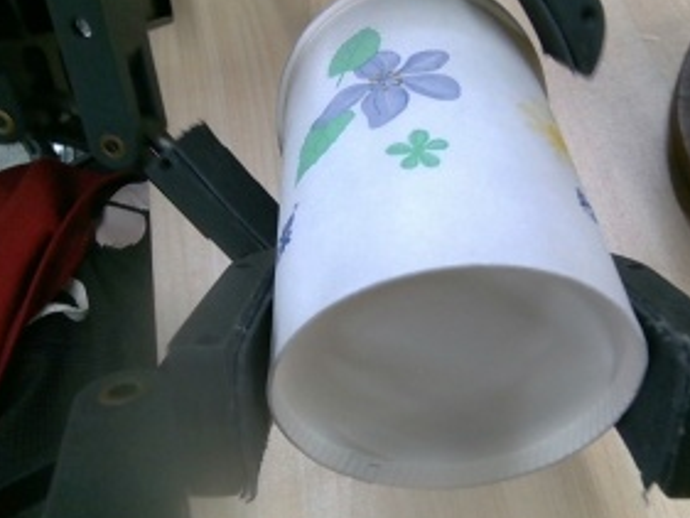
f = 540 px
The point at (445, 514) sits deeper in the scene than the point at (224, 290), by 6.9 centimetres.
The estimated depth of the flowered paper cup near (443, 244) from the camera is 5.5 centimetres.
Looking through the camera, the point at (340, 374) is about 6.6 centimetres away.
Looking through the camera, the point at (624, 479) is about 13.2 centimetres away.
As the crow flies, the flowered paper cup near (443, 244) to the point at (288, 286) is 2.1 centimetres.
